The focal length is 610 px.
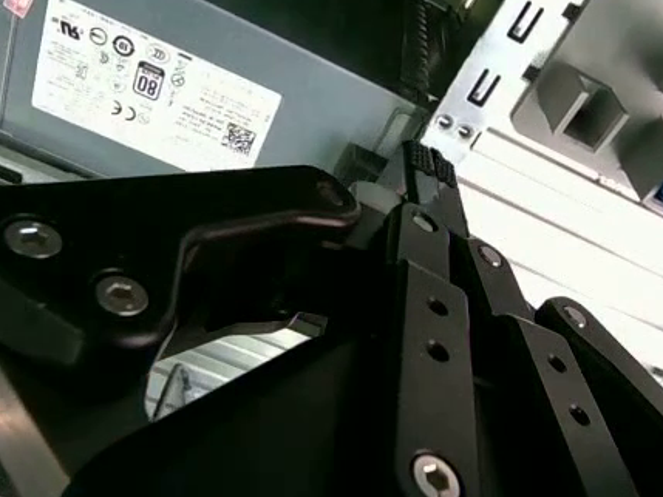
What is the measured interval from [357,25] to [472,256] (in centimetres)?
14.5

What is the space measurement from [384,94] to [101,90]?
0.313ft

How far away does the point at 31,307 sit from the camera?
0.228 feet

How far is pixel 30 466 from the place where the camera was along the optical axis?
7.0 centimetres

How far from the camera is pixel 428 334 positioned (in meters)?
0.087

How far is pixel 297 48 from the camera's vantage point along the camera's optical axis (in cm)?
19.3

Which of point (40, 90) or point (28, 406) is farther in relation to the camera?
point (40, 90)

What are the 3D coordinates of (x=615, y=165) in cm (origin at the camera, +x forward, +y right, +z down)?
(36.8, 17.8, -5.2)

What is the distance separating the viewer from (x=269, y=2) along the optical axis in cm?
21.1

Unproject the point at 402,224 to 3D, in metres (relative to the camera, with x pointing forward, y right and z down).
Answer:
(0.117, 0.014, -0.005)

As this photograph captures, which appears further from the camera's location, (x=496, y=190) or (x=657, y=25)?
(x=496, y=190)

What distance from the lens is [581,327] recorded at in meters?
0.113

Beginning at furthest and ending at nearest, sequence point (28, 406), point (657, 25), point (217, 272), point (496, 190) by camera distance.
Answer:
1. point (496, 190)
2. point (657, 25)
3. point (217, 272)
4. point (28, 406)

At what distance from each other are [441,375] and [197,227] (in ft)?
0.135

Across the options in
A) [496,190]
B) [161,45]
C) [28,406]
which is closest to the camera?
[28,406]

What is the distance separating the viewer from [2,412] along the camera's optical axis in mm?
73

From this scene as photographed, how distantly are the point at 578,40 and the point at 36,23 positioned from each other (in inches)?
10.55

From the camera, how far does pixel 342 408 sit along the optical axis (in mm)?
80

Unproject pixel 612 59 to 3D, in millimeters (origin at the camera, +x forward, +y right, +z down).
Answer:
(329, 159, -107)

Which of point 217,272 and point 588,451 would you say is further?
point 217,272

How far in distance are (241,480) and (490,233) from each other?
37.0cm

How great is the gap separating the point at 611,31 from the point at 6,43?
0.950 ft

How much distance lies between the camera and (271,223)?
101 millimetres
